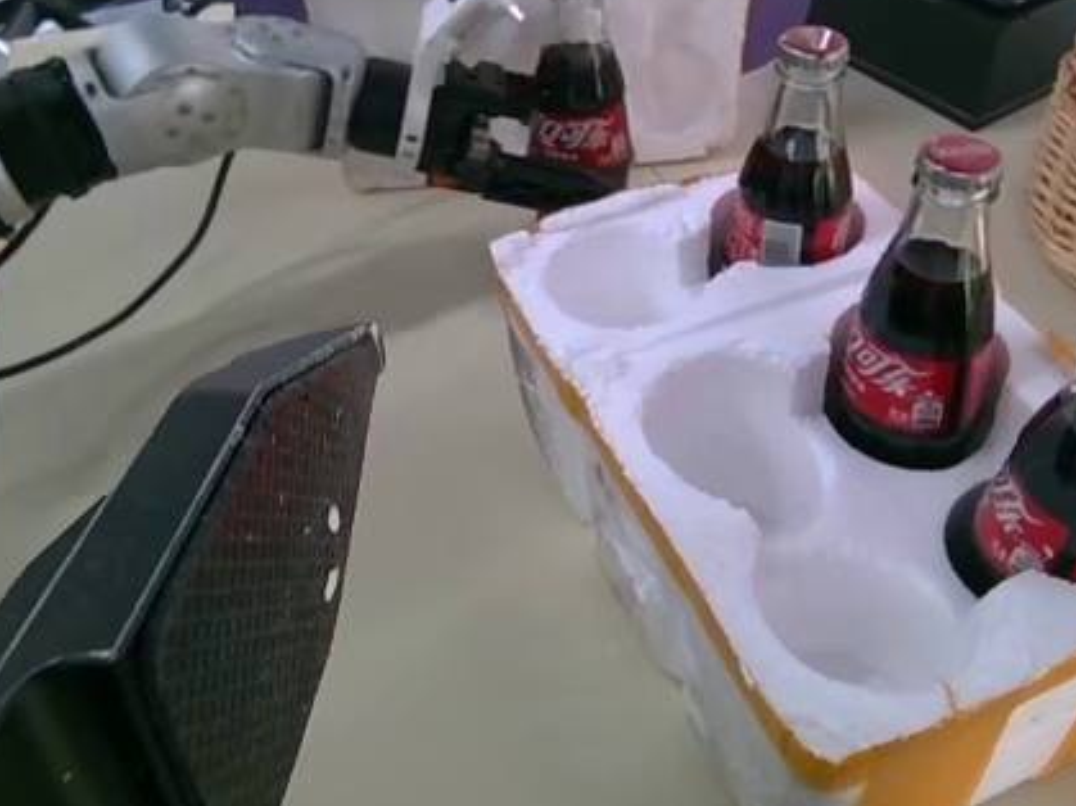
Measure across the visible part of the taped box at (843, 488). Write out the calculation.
Physical size ≈ 25.8 cm
Edge pixels: (689, 185), (997, 791)
Apparent size = √((997 - 689)² + (791 - 185)²) = 680 px
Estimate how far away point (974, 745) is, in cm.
29.0
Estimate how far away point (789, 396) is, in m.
0.381
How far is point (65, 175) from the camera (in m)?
0.429
